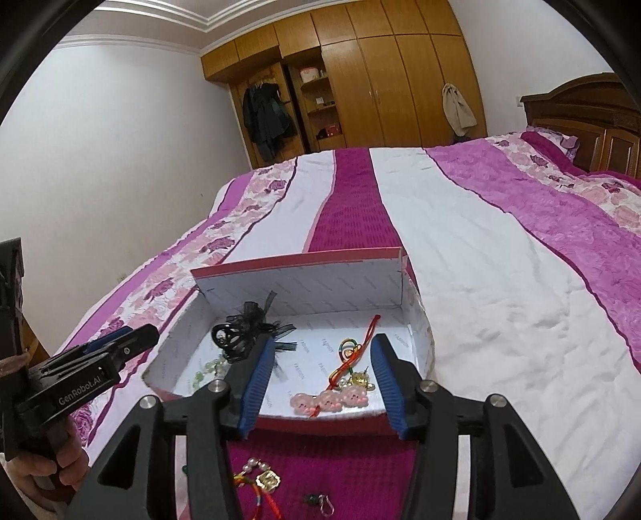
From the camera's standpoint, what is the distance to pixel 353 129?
2165 millimetres

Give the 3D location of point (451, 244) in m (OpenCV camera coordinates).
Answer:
(0.219, -0.055, 0.369)

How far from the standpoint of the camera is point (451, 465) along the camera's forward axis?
4.1cm

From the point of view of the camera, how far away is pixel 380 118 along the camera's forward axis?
80.47 inches

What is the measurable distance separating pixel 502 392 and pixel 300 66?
10.954ft

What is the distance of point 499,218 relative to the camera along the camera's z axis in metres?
0.407

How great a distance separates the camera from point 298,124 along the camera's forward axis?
8.385 feet

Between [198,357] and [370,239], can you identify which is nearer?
[198,357]

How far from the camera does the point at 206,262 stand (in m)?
0.521

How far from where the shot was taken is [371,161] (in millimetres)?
1043

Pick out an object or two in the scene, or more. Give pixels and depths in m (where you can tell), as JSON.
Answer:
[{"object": "black ribbon hair clip", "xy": [244, 332], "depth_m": 0.246}, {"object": "red cord charm", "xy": [353, 360]}, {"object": "red-edged white box", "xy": [305, 296], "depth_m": 0.299}, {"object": "small dark pendant", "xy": [317, 500]}, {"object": "pink cloud clip", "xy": [329, 400], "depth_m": 0.192}]

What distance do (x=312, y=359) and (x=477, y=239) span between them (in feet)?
1.104

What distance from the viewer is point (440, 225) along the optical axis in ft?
1.441

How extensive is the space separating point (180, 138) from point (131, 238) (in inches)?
44.57

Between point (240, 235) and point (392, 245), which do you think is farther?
point (240, 235)

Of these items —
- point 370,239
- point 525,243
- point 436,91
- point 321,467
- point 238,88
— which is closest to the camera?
point 321,467

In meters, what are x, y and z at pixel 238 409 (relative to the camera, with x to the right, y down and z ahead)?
(-0.026, 0.043, 0.068)

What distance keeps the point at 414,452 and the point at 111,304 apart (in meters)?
0.737
